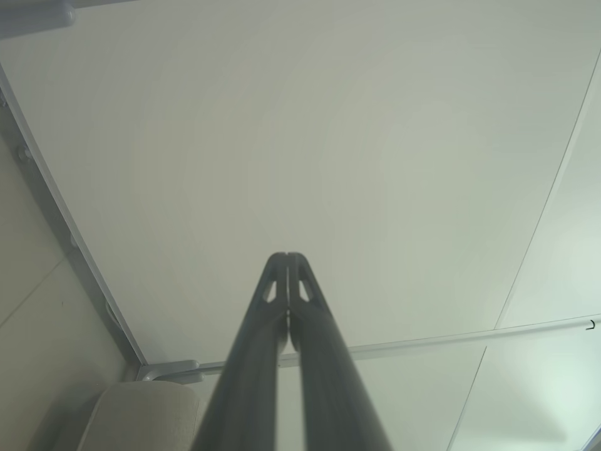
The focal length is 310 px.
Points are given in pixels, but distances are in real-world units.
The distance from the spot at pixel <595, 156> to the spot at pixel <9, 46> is one hundred twelve centimetres.
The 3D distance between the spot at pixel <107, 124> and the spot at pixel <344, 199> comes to forty-seven centimetres.
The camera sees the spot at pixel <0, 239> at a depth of fifty-one centimetres.
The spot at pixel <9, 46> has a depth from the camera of forty-four centimetres.
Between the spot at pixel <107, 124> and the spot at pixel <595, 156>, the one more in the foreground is the spot at pixel <107, 124>.
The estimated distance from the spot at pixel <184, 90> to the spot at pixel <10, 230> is forty-three centimetres.
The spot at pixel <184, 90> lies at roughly fifty centimetres from the camera.
